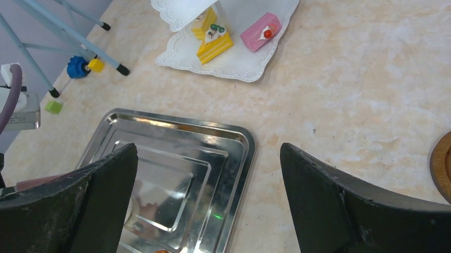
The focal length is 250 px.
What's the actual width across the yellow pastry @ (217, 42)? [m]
~0.043 m
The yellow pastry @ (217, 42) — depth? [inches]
~18.6 in
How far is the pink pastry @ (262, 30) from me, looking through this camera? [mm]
~432 mm
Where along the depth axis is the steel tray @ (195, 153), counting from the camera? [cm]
~40.8 cm
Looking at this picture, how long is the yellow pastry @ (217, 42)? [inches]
~2.6 in
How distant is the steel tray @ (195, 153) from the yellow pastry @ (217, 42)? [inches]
~8.3 in
